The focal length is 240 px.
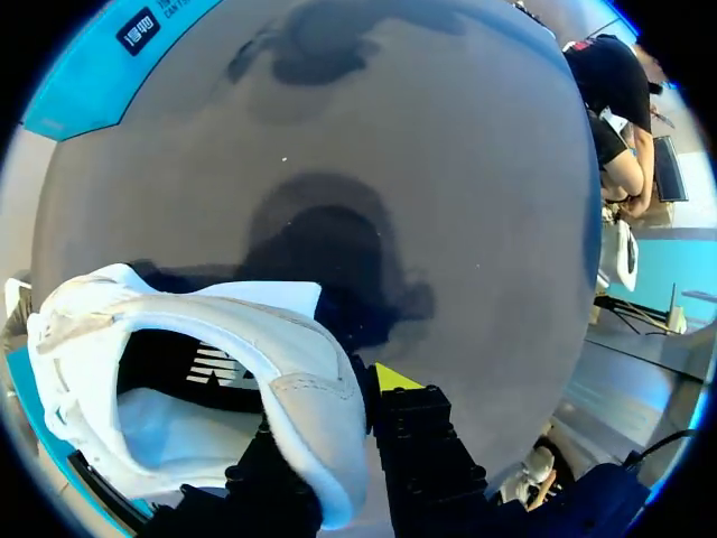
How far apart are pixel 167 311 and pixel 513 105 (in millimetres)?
339

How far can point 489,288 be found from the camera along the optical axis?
17.6 centimetres

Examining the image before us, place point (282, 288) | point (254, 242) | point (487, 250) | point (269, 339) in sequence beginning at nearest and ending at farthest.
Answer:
point (269, 339) → point (282, 288) → point (254, 242) → point (487, 250)

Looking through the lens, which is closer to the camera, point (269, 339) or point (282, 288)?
point (269, 339)

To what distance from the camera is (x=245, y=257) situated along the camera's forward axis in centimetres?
15.2

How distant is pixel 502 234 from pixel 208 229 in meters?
0.23

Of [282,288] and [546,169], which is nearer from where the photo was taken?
[282,288]

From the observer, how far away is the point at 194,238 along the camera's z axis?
146 mm

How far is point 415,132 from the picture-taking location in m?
0.16

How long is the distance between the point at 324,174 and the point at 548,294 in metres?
0.24

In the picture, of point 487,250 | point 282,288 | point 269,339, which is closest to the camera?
point 269,339

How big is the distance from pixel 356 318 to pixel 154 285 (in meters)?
0.17

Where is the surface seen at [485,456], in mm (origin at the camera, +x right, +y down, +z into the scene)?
(161, 227, 196)

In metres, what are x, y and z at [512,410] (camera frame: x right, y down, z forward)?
(0.178, 0.155, 0.193)

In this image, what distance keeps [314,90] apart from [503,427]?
1.284 feet

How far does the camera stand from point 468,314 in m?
0.17

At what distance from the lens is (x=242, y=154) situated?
0.479 ft

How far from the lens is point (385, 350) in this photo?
0.17 meters

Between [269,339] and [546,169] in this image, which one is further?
[546,169]

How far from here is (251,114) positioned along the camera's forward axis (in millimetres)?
144

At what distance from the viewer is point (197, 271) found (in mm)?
148

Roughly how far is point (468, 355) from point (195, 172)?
27.1 cm

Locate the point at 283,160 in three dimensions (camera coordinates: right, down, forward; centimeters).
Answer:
(-5.2, -8.1, 15.0)
